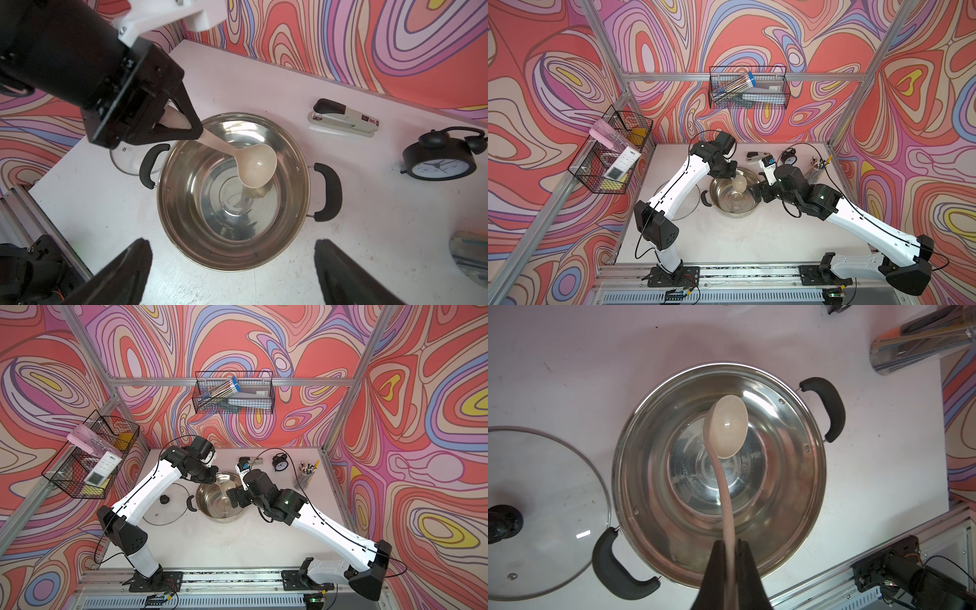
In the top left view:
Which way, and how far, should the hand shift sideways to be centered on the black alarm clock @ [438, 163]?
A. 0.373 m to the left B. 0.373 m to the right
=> B. 0.373 m to the right
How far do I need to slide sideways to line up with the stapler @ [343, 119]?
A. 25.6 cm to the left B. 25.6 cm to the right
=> B. 25.6 cm to the right
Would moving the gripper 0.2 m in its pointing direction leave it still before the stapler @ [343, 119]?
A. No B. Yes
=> B. Yes
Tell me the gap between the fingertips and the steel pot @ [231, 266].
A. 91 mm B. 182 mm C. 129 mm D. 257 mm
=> B. 182 mm
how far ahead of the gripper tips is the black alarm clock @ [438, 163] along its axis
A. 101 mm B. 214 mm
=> B. 214 mm
